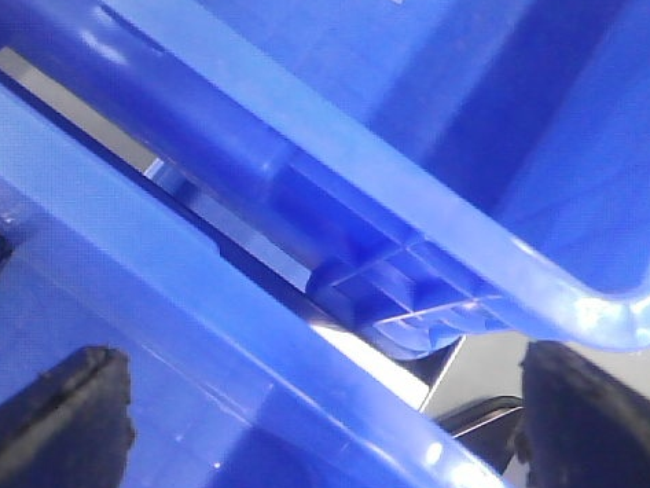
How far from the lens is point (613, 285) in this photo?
19.4 cm

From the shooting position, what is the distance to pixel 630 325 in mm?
175

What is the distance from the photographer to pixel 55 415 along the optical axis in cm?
8.9

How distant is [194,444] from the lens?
0.286 m

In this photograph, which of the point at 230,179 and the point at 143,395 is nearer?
the point at 230,179

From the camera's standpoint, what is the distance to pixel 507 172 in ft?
1.154

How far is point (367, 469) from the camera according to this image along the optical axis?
0.174 meters

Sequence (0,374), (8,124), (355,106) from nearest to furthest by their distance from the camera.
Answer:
(8,124) < (0,374) < (355,106)

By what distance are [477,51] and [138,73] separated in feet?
0.774

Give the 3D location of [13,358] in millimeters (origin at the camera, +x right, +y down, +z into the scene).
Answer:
(-127, 46, 277)

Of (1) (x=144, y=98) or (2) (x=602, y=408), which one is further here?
(1) (x=144, y=98)

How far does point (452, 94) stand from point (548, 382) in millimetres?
272

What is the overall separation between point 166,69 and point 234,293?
62 mm

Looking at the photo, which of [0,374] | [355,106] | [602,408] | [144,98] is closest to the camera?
[602,408]

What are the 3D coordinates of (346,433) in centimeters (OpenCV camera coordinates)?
(0.5, 4.3, 15.5)

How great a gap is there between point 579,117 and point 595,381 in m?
0.261

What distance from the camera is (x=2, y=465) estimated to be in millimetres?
77

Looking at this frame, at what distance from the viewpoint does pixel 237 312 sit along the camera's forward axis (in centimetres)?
15.3

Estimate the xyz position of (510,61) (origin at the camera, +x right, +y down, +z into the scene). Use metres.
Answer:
(0.100, -0.099, 0.368)

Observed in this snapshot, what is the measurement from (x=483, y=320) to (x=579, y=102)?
17.4cm

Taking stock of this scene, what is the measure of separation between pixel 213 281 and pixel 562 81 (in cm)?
28.5

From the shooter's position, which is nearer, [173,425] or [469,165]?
[173,425]

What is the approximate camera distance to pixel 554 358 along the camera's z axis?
0.106 metres
